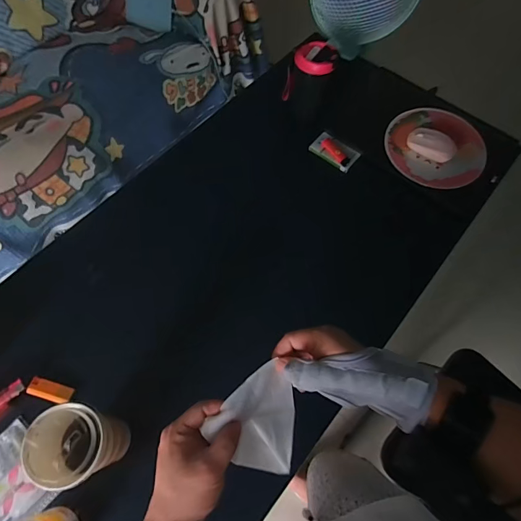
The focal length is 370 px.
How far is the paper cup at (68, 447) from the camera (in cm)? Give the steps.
Endpoints: (21, 446), (129, 446)
Physical size ≈ 14.2 cm
Apparent size = 129 - 21 = 108 px
Depth = focal length × physical size / apparent size = 370 × 14.2 / 108 = 48.6 cm
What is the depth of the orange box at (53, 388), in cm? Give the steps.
Endpoints: (28, 384), (71, 398)
Physical size ≈ 7.2 cm
Apparent size = √((71 - 28)² + (398 - 384)²) = 45 px
Depth = focal length × physical size / apparent size = 370 × 7.2 / 45 = 59.2 cm
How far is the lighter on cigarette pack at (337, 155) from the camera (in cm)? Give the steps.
Endpoints: (315, 139), (353, 164)
Physical size ≈ 9.9 cm
Apparent size = √((353 - 315)² + (164 - 139)²) = 45 px
Depth = focal length × physical size / apparent size = 370 × 9.9 / 45 = 81.4 cm
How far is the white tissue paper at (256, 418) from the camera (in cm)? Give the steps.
Endpoints: (273, 359), (273, 473)
Physical size ≈ 12.7 cm
Apparent size = 473 - 359 = 114 px
Depth = focal length × physical size / apparent size = 370 × 12.7 / 114 = 41.2 cm
